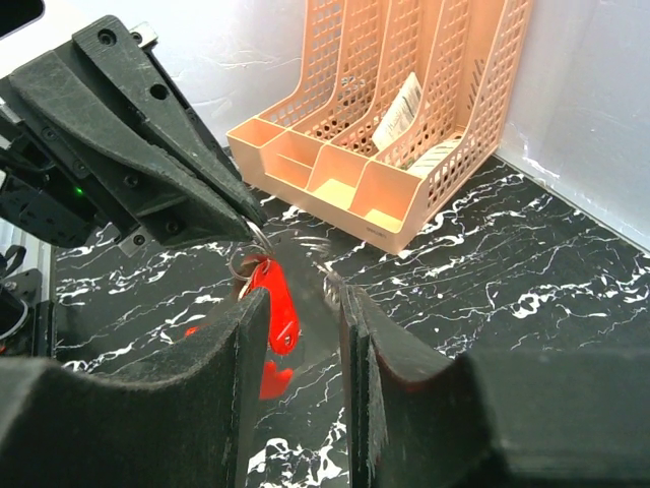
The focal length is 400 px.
camera-nearest of pixel 9,282 and pixel 207,107: Pixel 9,282.
pixel 482,308 distance from viewpoint: 46.1 cm.
pixel 301,445 depth value: 37.6 cm.
d(pixel 334,33, pixel 9,282): 64.1 cm.
